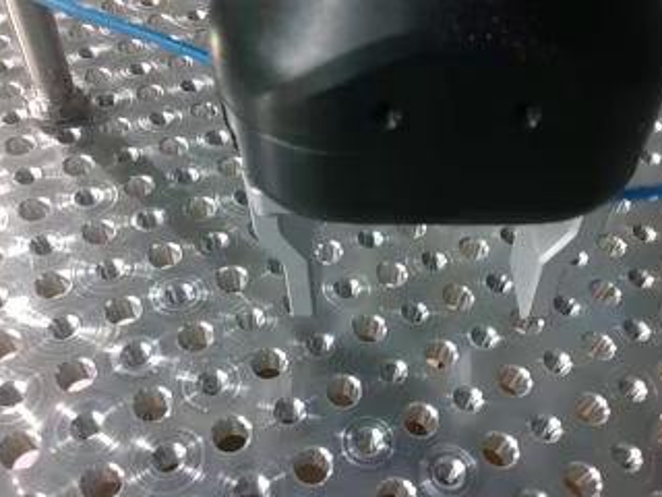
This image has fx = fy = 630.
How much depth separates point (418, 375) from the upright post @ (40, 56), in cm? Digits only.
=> 3.4
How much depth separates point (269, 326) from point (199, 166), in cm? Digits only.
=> 3.6
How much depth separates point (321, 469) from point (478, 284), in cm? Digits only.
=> 3.5
